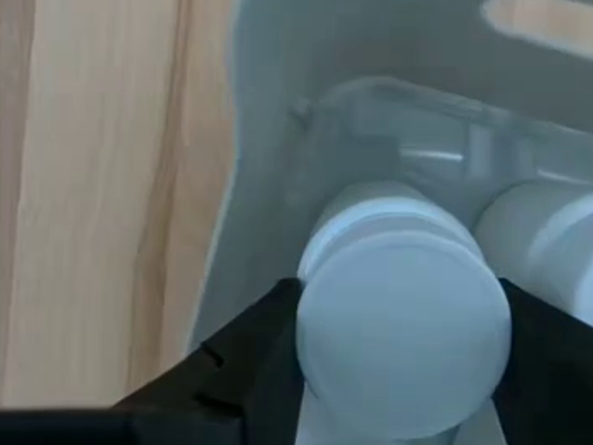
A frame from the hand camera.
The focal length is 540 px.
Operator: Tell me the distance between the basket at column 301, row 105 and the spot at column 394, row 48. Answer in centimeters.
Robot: About 2.9 centimeters apart.
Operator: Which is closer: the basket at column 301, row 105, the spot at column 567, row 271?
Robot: It's the spot at column 567, row 271.
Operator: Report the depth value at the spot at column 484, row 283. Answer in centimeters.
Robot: 8.0 centimeters, roughly.
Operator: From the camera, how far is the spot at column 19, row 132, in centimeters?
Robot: That's 16.0 centimeters.
